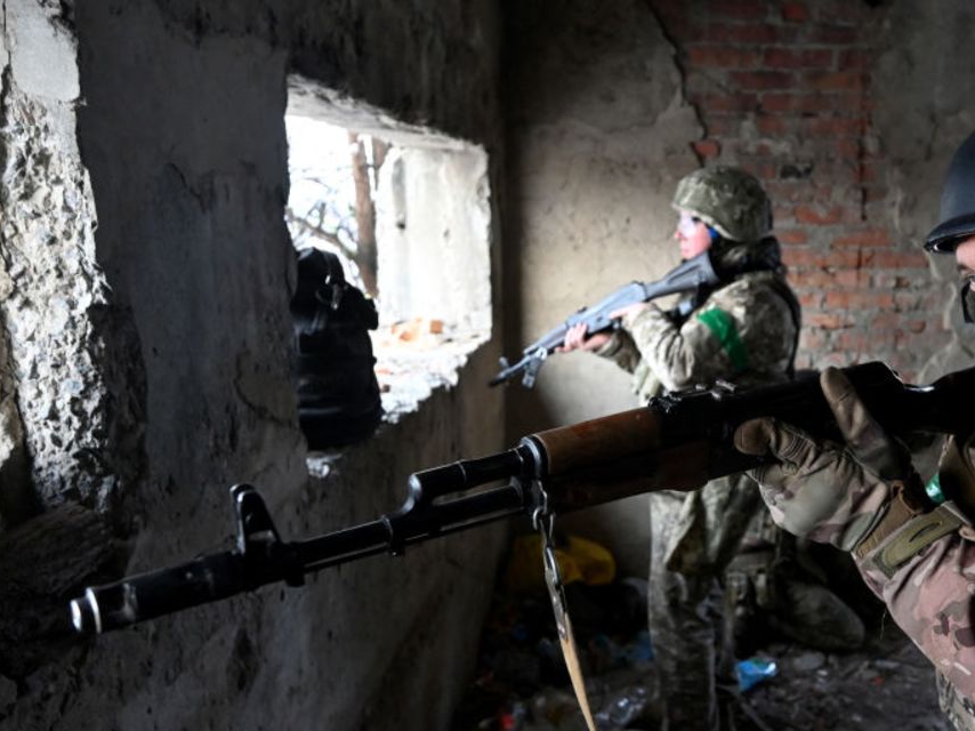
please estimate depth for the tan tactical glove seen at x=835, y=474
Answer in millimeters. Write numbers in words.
one thousand fifty-three millimetres

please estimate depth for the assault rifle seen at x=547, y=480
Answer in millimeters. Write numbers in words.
nine hundred eighty-five millimetres

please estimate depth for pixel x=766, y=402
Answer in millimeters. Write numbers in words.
one thousand eighty-two millimetres

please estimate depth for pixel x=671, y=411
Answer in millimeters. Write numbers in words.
one thousand fifty-four millimetres

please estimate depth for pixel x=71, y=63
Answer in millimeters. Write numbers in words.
eight hundred seventy-one millimetres

